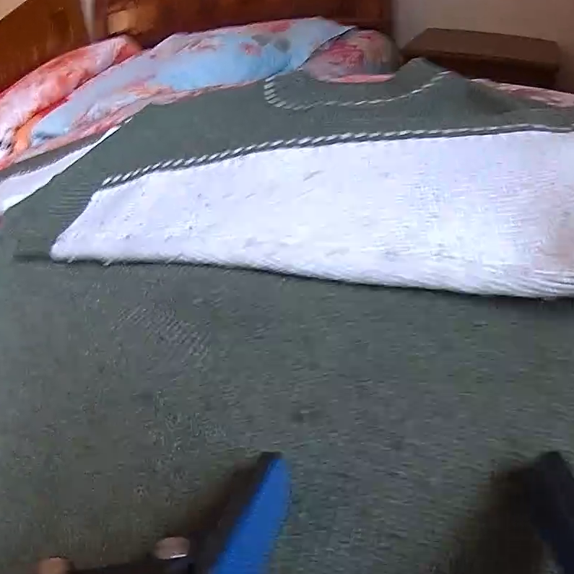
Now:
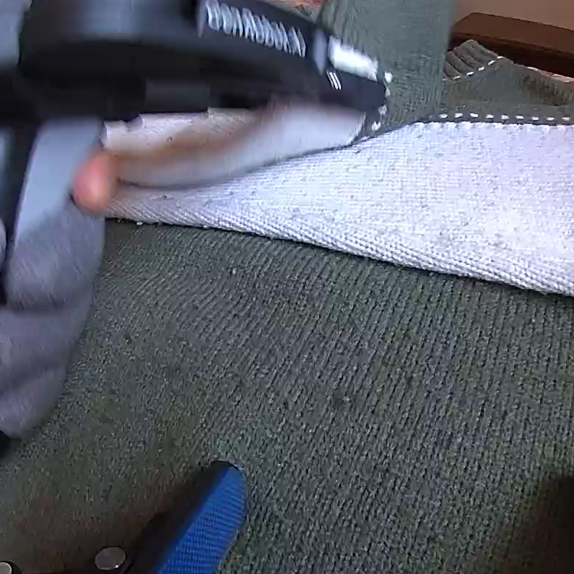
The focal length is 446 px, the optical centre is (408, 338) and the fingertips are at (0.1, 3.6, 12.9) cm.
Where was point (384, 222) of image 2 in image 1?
[333, 242]
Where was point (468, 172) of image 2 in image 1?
[412, 187]
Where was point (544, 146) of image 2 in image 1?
[485, 155]
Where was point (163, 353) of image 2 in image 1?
[134, 382]
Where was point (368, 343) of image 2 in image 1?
[323, 357]
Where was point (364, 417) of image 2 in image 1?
[323, 427]
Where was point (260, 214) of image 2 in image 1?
[217, 245]
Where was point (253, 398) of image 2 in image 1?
[220, 417]
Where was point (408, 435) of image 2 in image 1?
[364, 440]
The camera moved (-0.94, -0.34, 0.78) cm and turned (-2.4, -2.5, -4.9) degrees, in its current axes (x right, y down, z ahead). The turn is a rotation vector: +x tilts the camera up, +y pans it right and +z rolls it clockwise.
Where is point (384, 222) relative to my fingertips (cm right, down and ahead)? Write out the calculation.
In image 1: (333, 242)
Lens distortion: small
With the camera's turn undone = (333, 242) rotated by (2.4, 2.5, 4.9) degrees = (361, 218)
Disparity in x = 361 − 384 = -23 px
Pixels from centre = 361 − 408 = -47 px
Depth = (focal length × move right − pixels from centre × move ahead) / disparity = (446 × (-0.94) − (-47) × 0.78) / (-23) = (-419.24 − (-36.66)) / (-23) = -382.58 / (-23) = 16.6 cm
Right of the camera ≈ -0.9 cm
Down from the camera ≈ -4.5 cm
Offset = (right, down, depth) − fingertips = (-0.9, -4.5, 16.6) − (0.1, 3.6, 12.9) = (-1.0, -8.1, 3.7) cm
Between the fingers? no
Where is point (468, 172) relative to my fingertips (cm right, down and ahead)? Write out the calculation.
In image 1: (412, 187)
Lens distortion: too large to triangulate
Depth by eye ≈ 17.7 cm
Right of the camera ≈ 2.5 cm
Down from the camera ≈ -7.0 cm
Offset = (right, down, depth) − fingertips = (2.5, -7.0, 17.7) − (0.1, 3.6, 12.9) = (2.4, -10.6, 4.8) cm
Between the fingers? no
